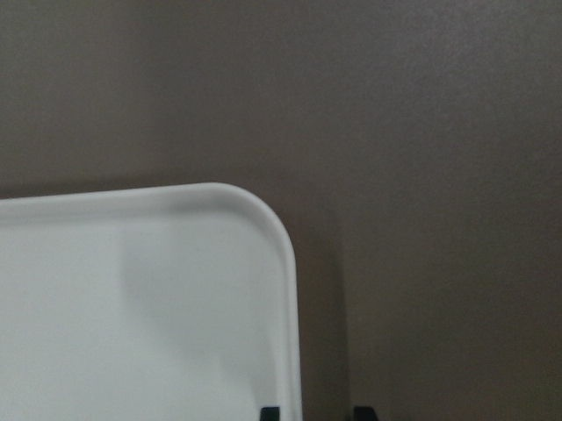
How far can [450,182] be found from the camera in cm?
15.8

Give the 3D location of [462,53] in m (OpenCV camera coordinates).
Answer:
(0.070, -0.061, 0.158)

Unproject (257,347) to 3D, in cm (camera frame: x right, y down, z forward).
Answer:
(-1.0, 5.7, 16.6)

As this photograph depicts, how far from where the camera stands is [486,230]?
155mm

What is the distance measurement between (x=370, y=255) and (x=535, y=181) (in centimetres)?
6.7

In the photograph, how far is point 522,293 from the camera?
0.151 metres

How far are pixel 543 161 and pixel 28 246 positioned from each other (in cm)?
22.1

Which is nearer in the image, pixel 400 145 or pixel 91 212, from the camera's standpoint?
pixel 400 145

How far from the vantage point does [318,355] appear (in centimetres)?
16.6

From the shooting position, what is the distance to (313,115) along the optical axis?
0.559ft

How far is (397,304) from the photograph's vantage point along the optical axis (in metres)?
0.161

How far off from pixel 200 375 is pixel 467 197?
129 millimetres

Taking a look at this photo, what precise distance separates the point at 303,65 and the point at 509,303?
125mm

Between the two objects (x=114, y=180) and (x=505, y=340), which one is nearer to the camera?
(x=505, y=340)

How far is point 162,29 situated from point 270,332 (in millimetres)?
144

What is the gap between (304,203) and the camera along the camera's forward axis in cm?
17.0

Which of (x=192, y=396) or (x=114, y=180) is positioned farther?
(x=114, y=180)

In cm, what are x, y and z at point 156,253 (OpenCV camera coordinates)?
(-5.5, 2.0, 17.8)

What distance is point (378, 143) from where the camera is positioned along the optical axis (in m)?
0.164

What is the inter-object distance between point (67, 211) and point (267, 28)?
4.77 inches

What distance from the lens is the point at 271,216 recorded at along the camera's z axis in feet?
0.533
